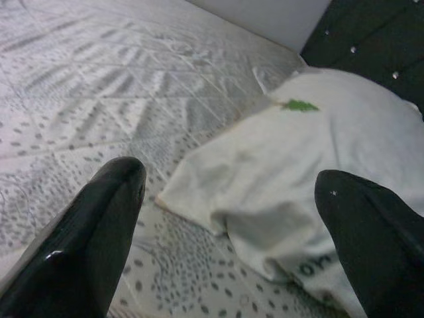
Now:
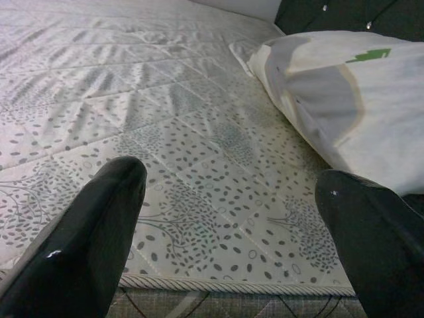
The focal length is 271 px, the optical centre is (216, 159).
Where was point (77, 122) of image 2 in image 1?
[87, 121]
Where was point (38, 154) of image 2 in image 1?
[39, 149]
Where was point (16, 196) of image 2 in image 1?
[6, 191]
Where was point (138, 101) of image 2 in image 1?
[153, 110]
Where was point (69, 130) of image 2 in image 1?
[76, 128]
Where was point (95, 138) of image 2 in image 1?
[102, 141]
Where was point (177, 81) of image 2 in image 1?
[196, 95]
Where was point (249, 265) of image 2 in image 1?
[239, 312]
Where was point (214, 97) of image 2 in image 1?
[230, 119]
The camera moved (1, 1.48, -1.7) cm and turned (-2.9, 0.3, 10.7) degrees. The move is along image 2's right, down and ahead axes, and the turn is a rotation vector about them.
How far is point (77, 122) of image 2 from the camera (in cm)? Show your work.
Same point in image 1: (87, 121)
Lens distortion: small
With the camera's turn undone = (87, 121) rotated by (2.9, -0.3, -10.7) degrees = (78, 132)
Disparity in y = 132 - 122 = 10 px
Pixels from centre = 132 - 159 = -27 px
Depth = (focal length * move down - pixels from centre * move ahead) / disparity = (271 * 1.48 - (-27) * (-1.7)) / 10 = (401.08 - 45.9) / 10 = 355.18 / 10 = 35.5 cm
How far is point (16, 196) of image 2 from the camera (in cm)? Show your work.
Same point in image 1: (6, 191)
Lens distortion: small
With the camera's turn undone = (6, 191) rotated by (2.9, -0.3, -10.7) degrees = (14, 216)
Disparity in y = 216 - 196 = 20 px
Pixels from centre = 216 - 159 = 57 px
Depth = (focal length * move down - pixels from centre * move ahead) / disparity = (271 * 1.48 - 57 * (-1.7)) / 20 = (401.08 - (-96.9)) / 20 = 497.98 / 20 = 24.9 cm
